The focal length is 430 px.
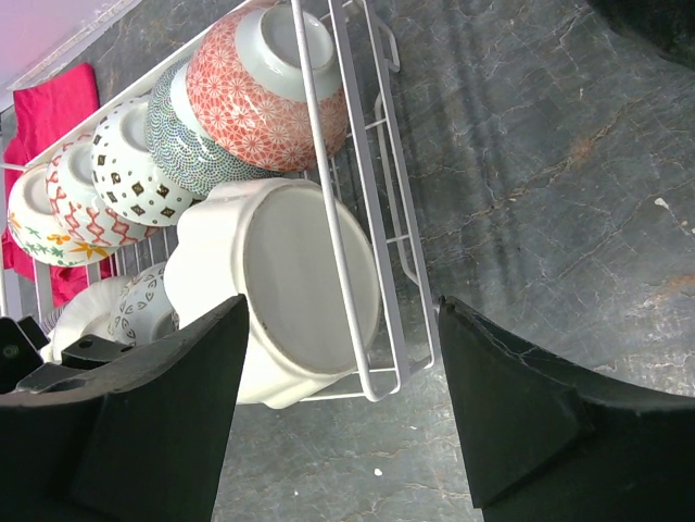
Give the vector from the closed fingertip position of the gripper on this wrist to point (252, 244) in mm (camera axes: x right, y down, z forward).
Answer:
(-46, -26, 65)

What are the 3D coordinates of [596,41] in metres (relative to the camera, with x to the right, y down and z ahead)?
(0.160, -0.141, 0.269)

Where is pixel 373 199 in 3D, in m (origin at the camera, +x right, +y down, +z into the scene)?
(0.014, -0.035, 0.238)

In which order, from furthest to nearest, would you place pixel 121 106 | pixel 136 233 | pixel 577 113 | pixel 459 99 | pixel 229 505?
1. pixel 229 505
2. pixel 136 233
3. pixel 121 106
4. pixel 459 99
5. pixel 577 113

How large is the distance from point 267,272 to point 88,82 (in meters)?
0.53

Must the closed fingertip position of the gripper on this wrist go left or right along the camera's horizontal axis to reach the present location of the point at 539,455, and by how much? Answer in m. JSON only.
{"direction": "right", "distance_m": 0.035}

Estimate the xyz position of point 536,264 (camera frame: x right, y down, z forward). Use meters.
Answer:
(0.130, 0.002, 0.290)

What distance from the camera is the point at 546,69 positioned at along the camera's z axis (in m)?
0.28

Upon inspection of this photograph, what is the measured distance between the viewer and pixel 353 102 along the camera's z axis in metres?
0.24

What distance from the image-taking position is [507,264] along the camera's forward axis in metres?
0.30

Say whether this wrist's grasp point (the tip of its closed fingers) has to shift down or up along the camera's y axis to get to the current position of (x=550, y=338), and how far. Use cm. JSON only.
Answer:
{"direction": "down", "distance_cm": 3.5}

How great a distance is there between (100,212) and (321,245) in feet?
0.78

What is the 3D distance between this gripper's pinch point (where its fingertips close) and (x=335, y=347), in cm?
8.6

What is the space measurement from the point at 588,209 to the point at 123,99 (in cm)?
36.8

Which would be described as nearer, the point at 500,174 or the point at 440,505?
the point at 500,174

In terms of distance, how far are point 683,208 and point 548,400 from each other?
250 millimetres

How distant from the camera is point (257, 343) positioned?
208 mm

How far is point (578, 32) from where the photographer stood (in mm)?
274

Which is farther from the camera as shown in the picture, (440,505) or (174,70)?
(440,505)

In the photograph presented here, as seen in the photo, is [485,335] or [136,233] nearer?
[485,335]

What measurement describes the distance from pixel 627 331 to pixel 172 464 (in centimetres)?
27.7

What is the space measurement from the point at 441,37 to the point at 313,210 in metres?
0.19

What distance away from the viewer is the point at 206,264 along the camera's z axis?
0.22 m

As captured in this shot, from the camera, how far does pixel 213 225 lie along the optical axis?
222mm

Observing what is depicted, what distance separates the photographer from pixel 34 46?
0.59m

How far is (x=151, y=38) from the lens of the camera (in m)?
0.51

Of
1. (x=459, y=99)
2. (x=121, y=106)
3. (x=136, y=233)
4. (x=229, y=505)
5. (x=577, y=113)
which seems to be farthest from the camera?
(x=229, y=505)
